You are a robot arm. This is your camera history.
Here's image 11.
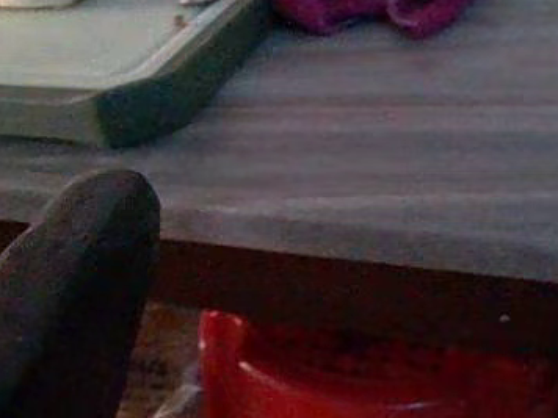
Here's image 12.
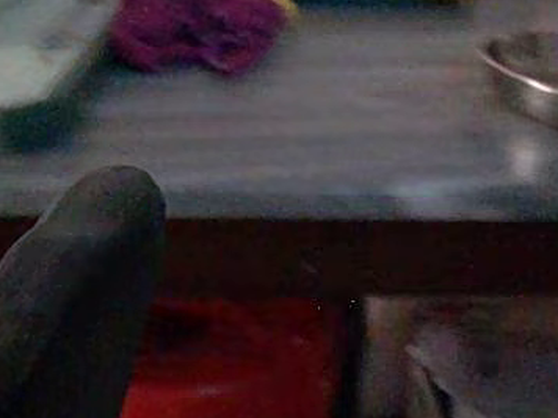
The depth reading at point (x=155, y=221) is four inches.
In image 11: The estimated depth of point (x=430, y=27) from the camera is eleven inches.
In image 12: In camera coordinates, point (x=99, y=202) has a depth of three inches.
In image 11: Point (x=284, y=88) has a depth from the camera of ten inches.
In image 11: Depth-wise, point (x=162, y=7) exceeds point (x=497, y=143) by four inches.
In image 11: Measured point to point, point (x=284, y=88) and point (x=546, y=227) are five inches apart.
